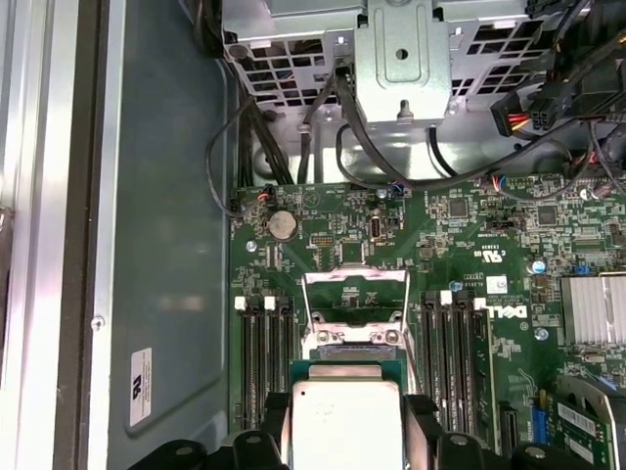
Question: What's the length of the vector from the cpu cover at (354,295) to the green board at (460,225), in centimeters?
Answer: I'd say 8.7 centimeters.

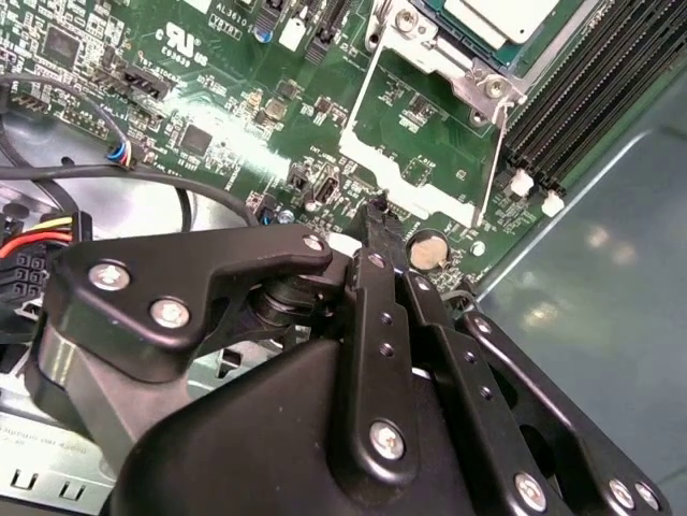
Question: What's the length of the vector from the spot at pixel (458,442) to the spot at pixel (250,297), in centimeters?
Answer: I'd say 6.2 centimeters.

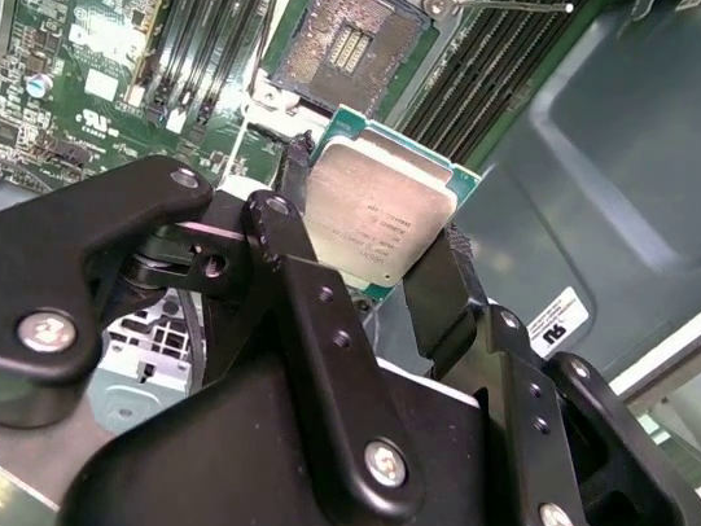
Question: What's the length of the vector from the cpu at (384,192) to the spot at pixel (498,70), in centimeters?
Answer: I'd say 13.2 centimeters.

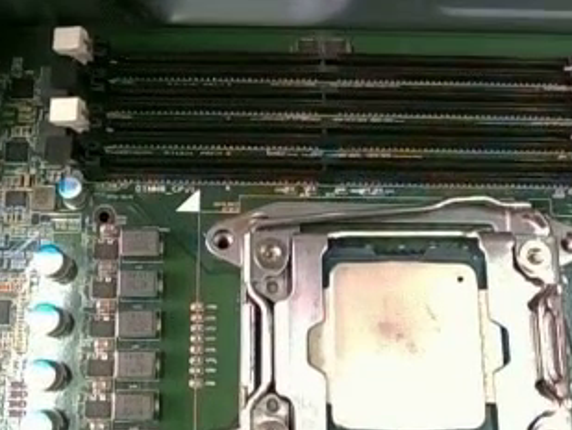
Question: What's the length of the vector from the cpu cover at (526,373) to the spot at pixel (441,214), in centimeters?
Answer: I'd say 4.6 centimeters.

